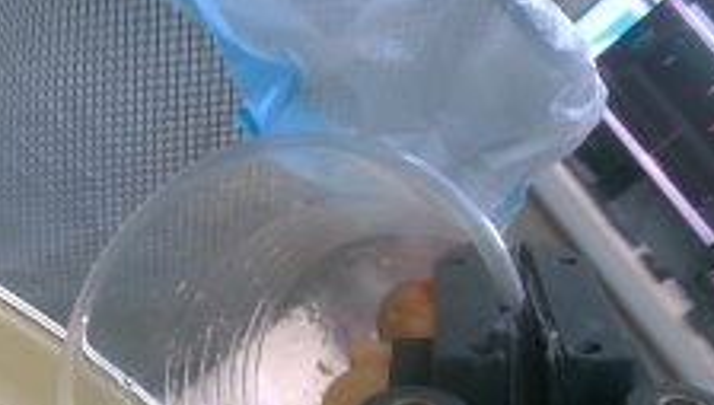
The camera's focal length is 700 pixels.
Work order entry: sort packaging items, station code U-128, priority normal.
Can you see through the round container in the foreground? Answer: Yes, it's clear.
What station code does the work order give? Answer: The station code is U-128.
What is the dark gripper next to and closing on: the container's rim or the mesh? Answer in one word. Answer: Rim
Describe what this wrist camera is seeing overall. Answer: A dark gripper holds the rim of a clear, ridged plastic container with some orange-brown items visible in or through it. Behind it are a translucent plastic bag with blue parts and a dark mesh surface. Part of a dark panel with a pinkish edge shows at the upper right.
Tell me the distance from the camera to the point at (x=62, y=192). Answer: about 246mm
